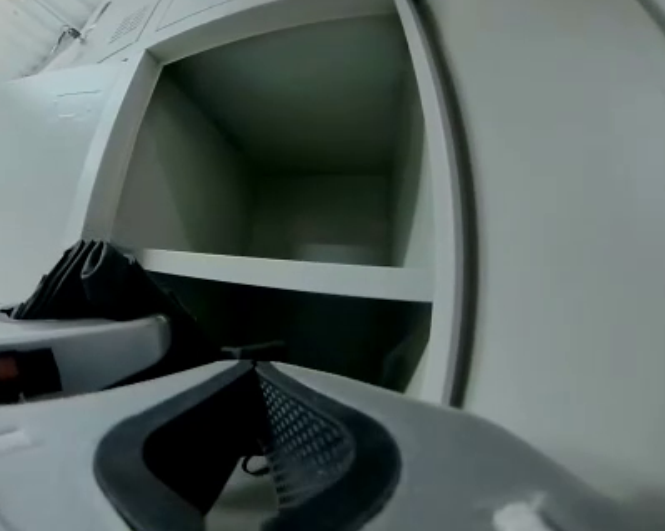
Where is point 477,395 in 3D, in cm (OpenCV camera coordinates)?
(6.2, 5.3, 9.9)

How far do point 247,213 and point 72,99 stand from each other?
0.381m

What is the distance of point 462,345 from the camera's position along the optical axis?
0.108 meters

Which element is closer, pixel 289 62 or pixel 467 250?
pixel 467 250

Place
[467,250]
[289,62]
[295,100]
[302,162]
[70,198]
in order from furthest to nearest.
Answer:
[302,162] > [295,100] > [289,62] > [70,198] > [467,250]

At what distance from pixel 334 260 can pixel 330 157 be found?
0.665 ft

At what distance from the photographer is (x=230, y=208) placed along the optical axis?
0.426 meters

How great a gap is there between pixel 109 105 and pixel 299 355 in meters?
0.507

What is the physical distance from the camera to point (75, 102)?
0.460 feet

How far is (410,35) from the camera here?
124 mm

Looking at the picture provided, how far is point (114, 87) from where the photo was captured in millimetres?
153

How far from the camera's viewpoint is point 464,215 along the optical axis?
0.370ft

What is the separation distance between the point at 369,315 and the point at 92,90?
543 mm

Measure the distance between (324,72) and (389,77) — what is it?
77 mm

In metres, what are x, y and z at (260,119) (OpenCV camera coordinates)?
(-0.100, -0.224, 0.334)

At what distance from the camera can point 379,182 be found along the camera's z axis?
1.712 feet

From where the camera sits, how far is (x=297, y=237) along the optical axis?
52.7 centimetres

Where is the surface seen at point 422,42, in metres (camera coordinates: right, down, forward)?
(0.062, -0.127, 0.119)

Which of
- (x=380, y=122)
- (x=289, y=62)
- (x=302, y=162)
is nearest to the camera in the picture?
(x=289, y=62)

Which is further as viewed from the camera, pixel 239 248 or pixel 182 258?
pixel 239 248

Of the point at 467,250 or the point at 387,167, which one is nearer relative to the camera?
the point at 467,250

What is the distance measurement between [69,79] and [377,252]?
0.560 m

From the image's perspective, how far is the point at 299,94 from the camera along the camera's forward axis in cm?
28.6
